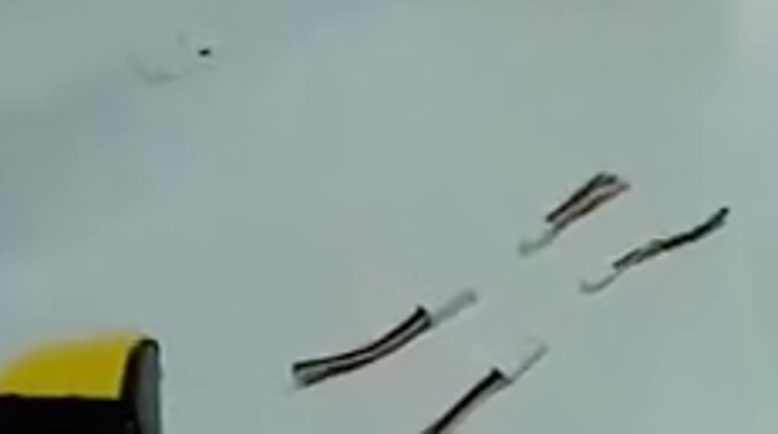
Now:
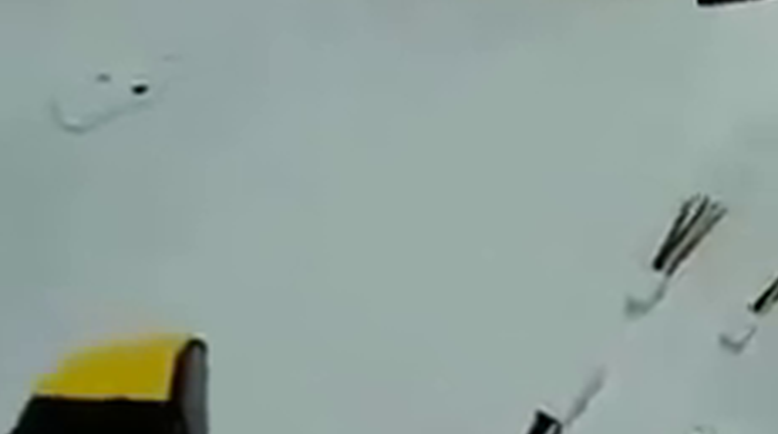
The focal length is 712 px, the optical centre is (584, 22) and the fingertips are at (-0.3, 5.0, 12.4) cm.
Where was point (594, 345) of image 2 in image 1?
[482, 269]
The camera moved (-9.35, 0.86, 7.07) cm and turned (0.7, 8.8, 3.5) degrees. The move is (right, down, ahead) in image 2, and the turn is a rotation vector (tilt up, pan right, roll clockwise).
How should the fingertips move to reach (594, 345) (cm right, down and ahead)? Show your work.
Match in image 1: (482, 269)
Lens distortion: significant, but it mostly cancels in the depth
With the camera's turn undone = (482, 269) rotated by (-0.7, -8.8, -3.5) degrees = (383, 297)
Shift in x = 383 - 594 = -211 px
Pixels from centre = 383 - 584 = -201 px
Depth = (focal length * move right - pixels from centre * move ahead) / shift = (712 * (-9.35) - (-201) * 7.07) / (-211) = (-6657.2 - (-1421.07)) / (-211) = -5236.13 / (-211) = 24.8 cm
Right of the camera ~ 0.4 cm
Down from the camera ~ 12.2 cm
From the fingertips = (right, down, depth) - fingertips = (0.4, 12.2, 24.8) - (-0.3, 5.0, 12.4) = (0.7, 7.2, 12.4) cm
Would closing now pinch that exact spot? no
